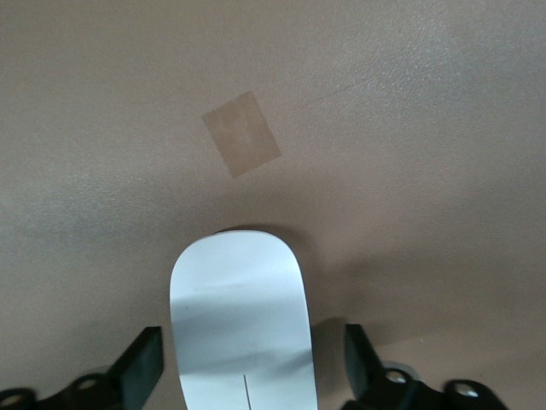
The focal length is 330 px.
Q1. The white mouse at (240,317) to pixel (156,340), how far, in cm? Answer in a sentence.
A1. Pixel (156,340) lies at a distance from the white mouse at (240,317) of about 4.1 centimeters.

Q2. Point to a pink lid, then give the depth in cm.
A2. I can't see the pink lid here.

